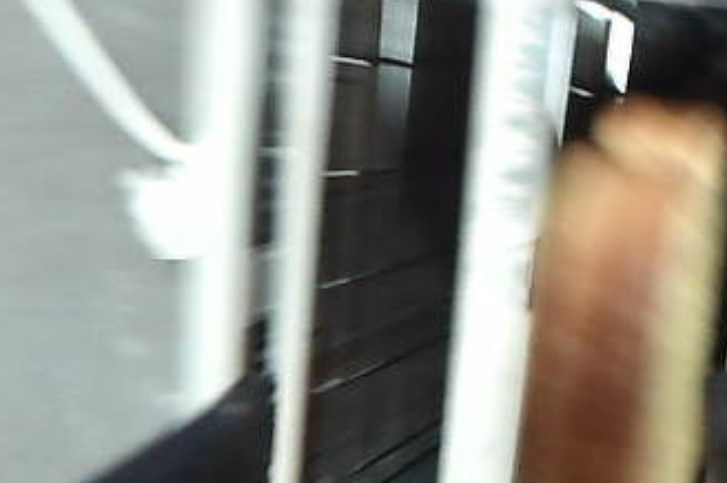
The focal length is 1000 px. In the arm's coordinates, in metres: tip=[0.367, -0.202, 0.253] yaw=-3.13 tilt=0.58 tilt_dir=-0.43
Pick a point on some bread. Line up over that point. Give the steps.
Bread: pixel (623, 377)
Going straight down, the gripper lands at: (648, 314)
Offset right in the image: about -0.005 m
Offset up in the image: about -0.013 m
Image right, in the arm's axes = (cos(yaw), sin(yaw)) = (cos(-3.13), sin(-3.13)) = (-1.000, -0.012)
Image up, in the arm's axes = (-sin(yaw), cos(yaw)) = (0.012, -1.000)
Move = offset right * image right + offset up * image up = -0.005 * (-1.000, -0.012) + (-0.013) * (0.012, -1.000) = (0.005, 0.013) m
Goal = tip + move = (0.367, -0.202) + (0.005, 0.013) = (0.372, -0.189) m
Distance to move = sqrt(0.005^2 + 0.013^2) = 0.014 m
Lined up already (within 0.02 m)? 0.014 < 0.02, so yes
